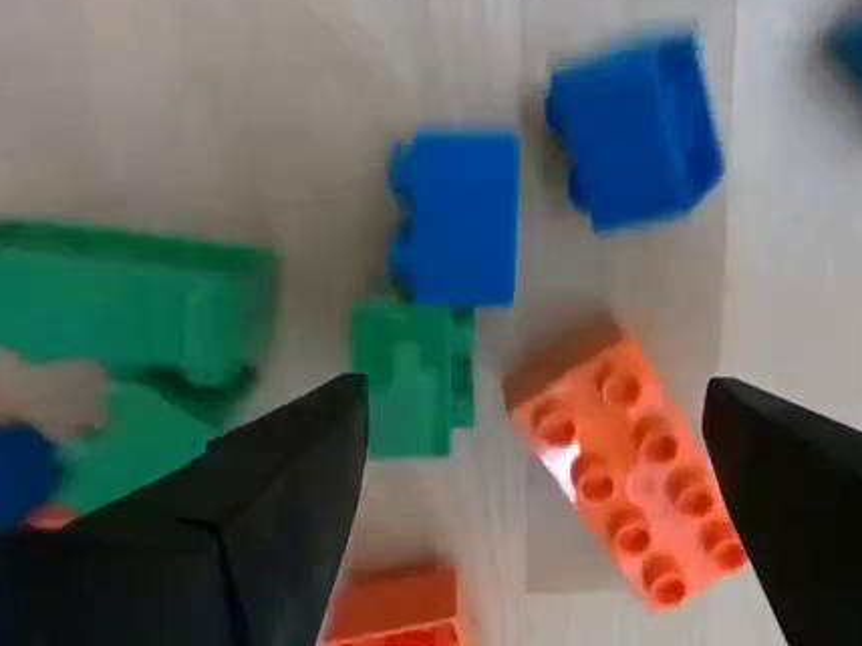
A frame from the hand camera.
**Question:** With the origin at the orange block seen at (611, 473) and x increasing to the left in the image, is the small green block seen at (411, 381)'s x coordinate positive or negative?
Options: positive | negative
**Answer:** positive

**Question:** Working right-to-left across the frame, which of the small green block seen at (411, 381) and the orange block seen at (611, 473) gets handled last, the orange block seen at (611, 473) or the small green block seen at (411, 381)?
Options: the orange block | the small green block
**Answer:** the small green block

